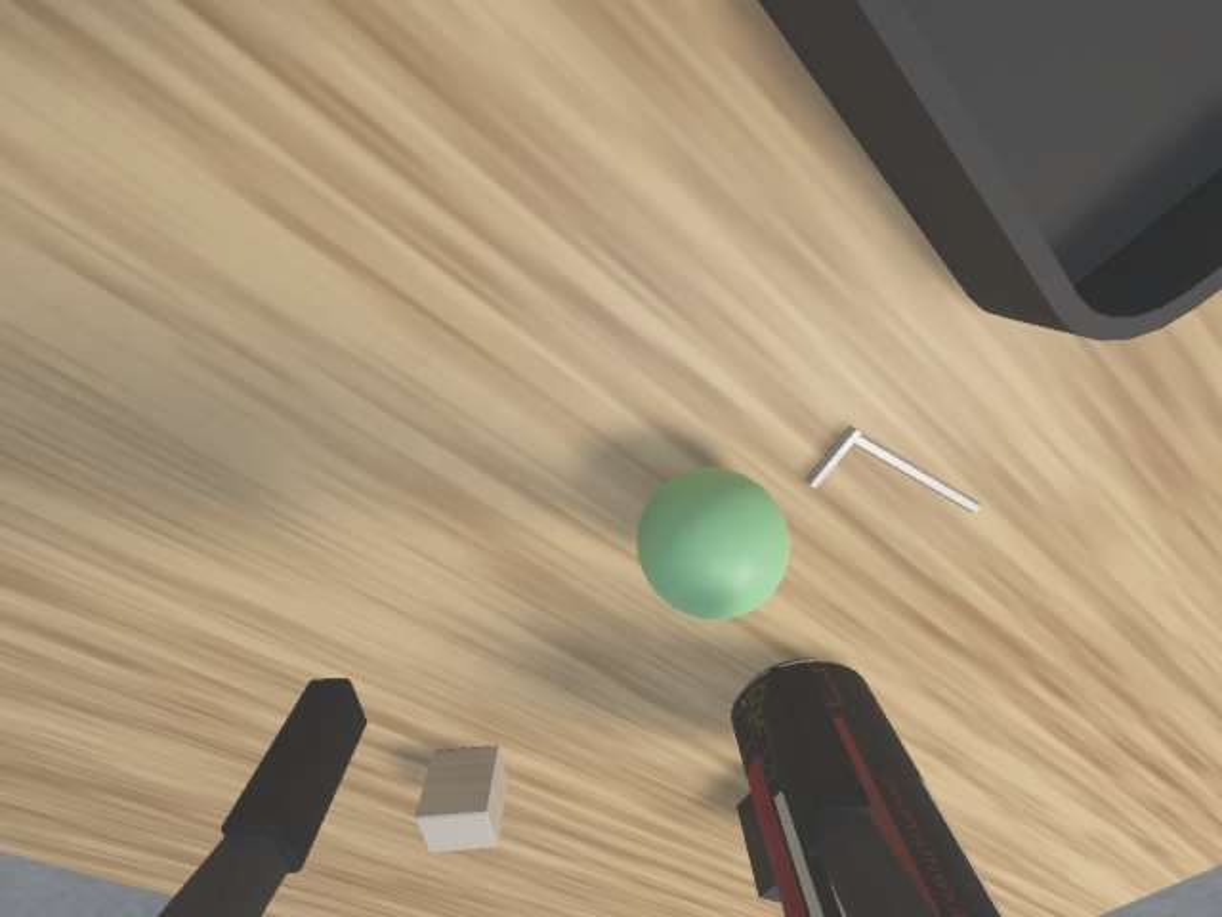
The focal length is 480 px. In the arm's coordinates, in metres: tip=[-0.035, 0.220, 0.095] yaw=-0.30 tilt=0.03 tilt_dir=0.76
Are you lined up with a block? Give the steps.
Block: pixel (463, 799)
Where the gripper would land: (573, 537)
Gap right in the picture ≈ -0.045 m
Gap up in the picture ≈ -0.102 m
Picture right, in the arm's axes = (cos(yaw), sin(yaw)) = (cos(-0.30), sin(-0.30)) = (0.955, -0.296)
Picture up, in the arm's axes = (-sin(yaw), cos(yaw)) = (0.296, 0.955)
Move = gap right * picture right + gap up * picture up = -0.045 * (0.955, -0.296) + (-0.102) * (0.296, 0.955) = (-0.073, -0.084) m
Goal = tip + move = (-0.035, 0.220) + (-0.073, -0.084) = (-0.108, 0.136) m
Length of the move = sqrt((-0.073)^2 + (-0.084)^2) = 0.111 m
Lined up (within 0.02 m)? 0.111 >= 0.02, so no
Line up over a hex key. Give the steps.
Hex key: pixel (892, 461)
Where the gripper would land: (573, 537)
Gap right in the picture ≈ 0.094 m
Gap up in the picture ≈ 0.026 m
Picture right, in the arm's axes = (cos(yaw), sin(yaw)) = (cos(-0.30), sin(-0.30)) = (0.955, -0.296)
Picture up, in the arm's axes = (-sin(yaw), cos(yaw)) = (0.296, 0.955)
Move = gap right * picture right + gap up * picture up = 0.094 * (0.955, -0.296) + 0.026 * (0.296, 0.955) = (0.097, -0.003) m
Goal = tip + move = (-0.035, 0.220) + (0.097, -0.003) = (0.062, 0.217) m
Length of the move = sqrt(0.097^2 + (-0.003)^2) = 0.097 m
Already lined up (within 0.02 m)? 0.097 >= 0.02, so no
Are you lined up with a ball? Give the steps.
Ball: pixel (713, 543)
Where the gripper would land: (573, 537)
Gap right in the picture ≈ 0.034 m
Gap up in the picture ≈ 0.023 m
Picture right, in the arm's axes = (cos(yaw), sin(yaw)) = (cos(-0.30), sin(-0.30)) = (0.955, -0.296)
Picture up, in the arm's axes = (-sin(yaw), cos(yaw)) = (0.296, 0.955)
Move = gap right * picture right + gap up * picture up = 0.034 * (0.955, -0.296) + 0.023 * (0.296, 0.955) = (0.039, 0.012) m
Goal = tip + move = (-0.035, 0.220) + (0.039, 0.012) = (0.004, 0.232) m
Length of the move = sqrt(0.039^2 + 0.012^2) = 0.041 m
Lined up (within 0.02 m)? 0.041 >= 0.02, so no
